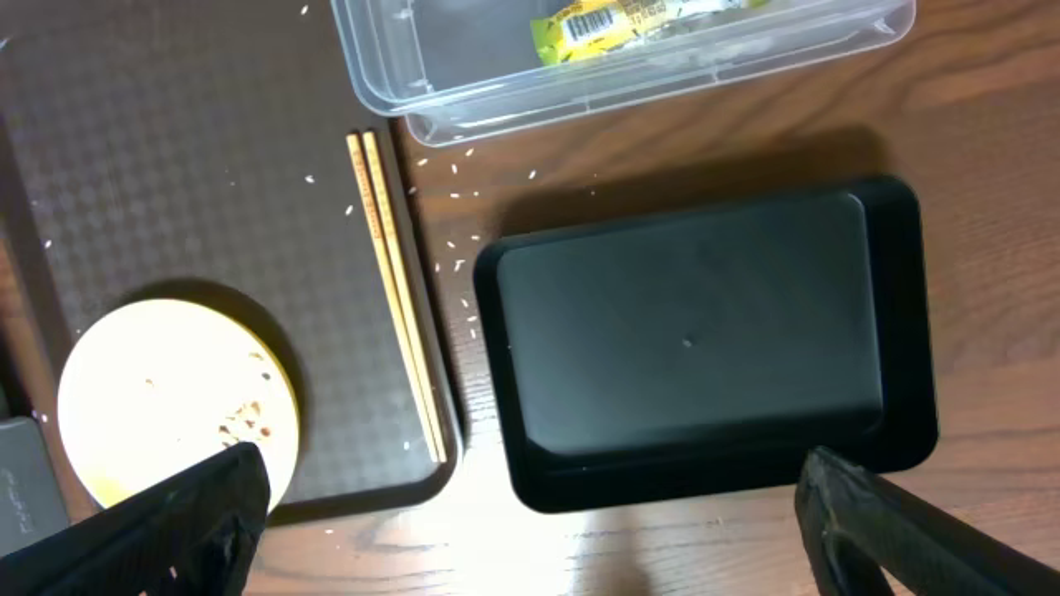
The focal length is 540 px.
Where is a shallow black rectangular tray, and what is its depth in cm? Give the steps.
Position in the image: (696, 346)
Edges: (496, 387), (926, 317)
Size in pixels = √((926 − 496)² + (387 − 317)²) = 436 px
Actual size ≈ 27.5 cm
Distance = focal length × actual size / size in pixels = 540 × 27.5 / 436 = 34.1 cm
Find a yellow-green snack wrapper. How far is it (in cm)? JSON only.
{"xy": [605, 25], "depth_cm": 31.1}
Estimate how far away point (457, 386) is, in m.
0.39
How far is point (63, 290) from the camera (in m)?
0.40
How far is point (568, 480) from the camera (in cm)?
38.7
